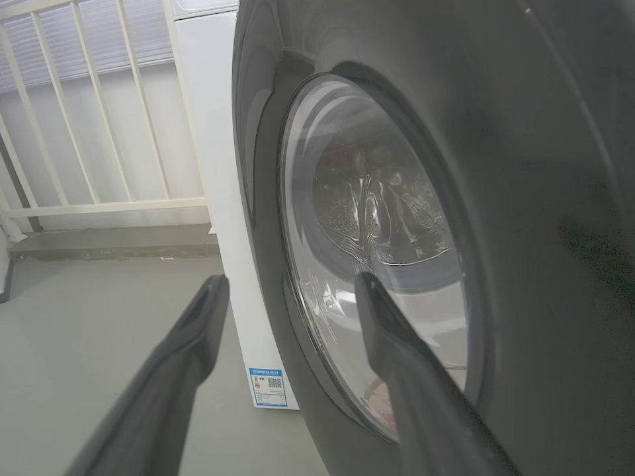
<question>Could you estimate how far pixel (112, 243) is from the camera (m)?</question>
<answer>1.382m</answer>
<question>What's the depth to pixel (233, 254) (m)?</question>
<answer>0.505m</answer>
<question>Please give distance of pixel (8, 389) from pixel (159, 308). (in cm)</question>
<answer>43.4cm</answer>
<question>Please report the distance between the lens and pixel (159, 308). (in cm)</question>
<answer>105.7cm</answer>
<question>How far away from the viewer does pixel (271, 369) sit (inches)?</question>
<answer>24.0in</answer>
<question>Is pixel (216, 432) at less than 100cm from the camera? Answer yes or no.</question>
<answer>yes</answer>
